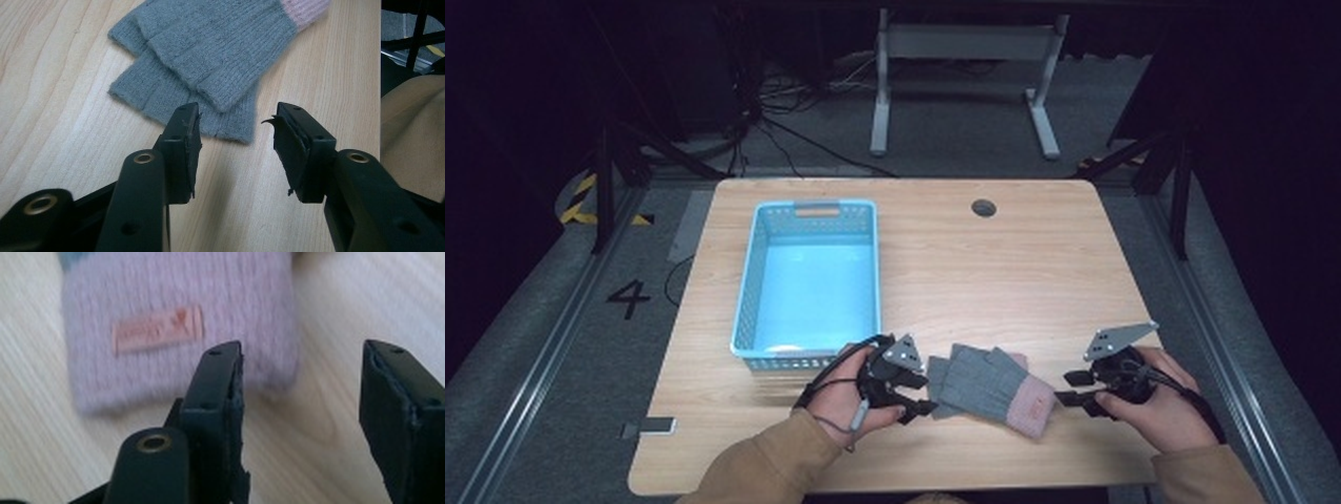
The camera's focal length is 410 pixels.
Q: For this image, determine the depth of the pink cuff at (171, 297).
A: 0.134 m
Q: Estimate depth: point (416, 471).
A: 0.070 m
Q: Along the viewing direction, how far away is point (414, 271)?
A: 0.140 m
Q: What's the depth of point (395, 306) in this frame?
A: 0.140 m
Q: Camera distance of point (359, 306)?
A: 0.142 m
